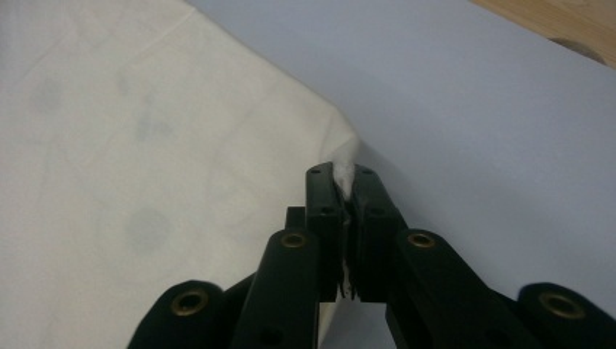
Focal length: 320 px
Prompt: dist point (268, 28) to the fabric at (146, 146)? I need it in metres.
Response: 0.109 m

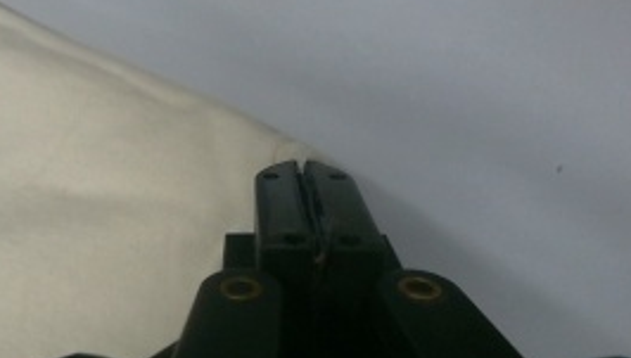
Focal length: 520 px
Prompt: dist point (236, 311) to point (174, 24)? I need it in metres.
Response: 0.111 m

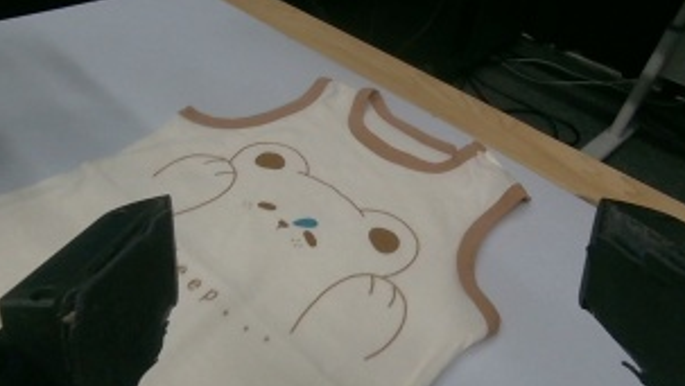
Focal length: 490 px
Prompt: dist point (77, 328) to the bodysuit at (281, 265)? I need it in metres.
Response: 0.241 m

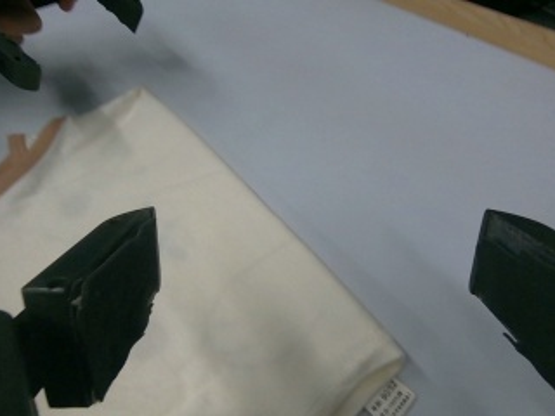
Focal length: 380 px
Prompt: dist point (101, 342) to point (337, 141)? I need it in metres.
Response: 0.220 m

